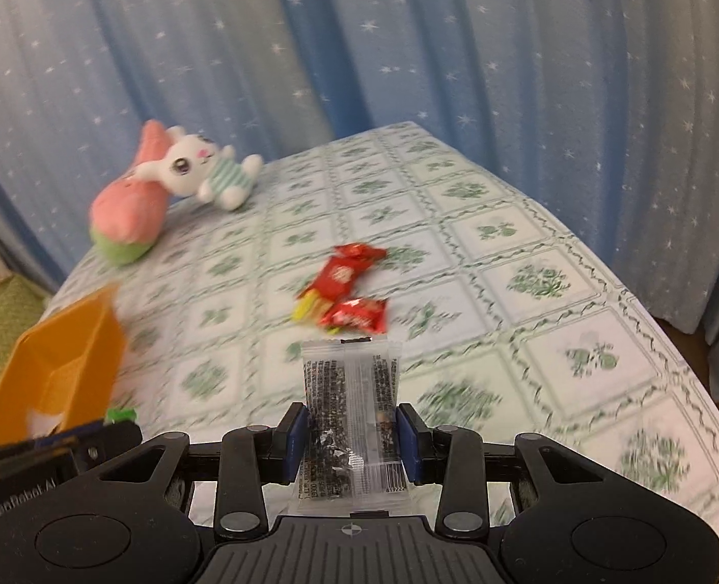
Depth reading at the plush rabbit, in m? A rough figure will do. Close to 0.54 m.
How far is the pink cushion toy from me, looking through this camera, in m? A rough figure will do. The camera is 0.49 m from the pink cushion toy.
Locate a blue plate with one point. I'd need a view that shows the blue plate, and this one doesn't.
Is the spot at 377,406 nearer than 0.07 m to the camera or not? True or false? False.
Where in the image can you see the tabletop? 530,284
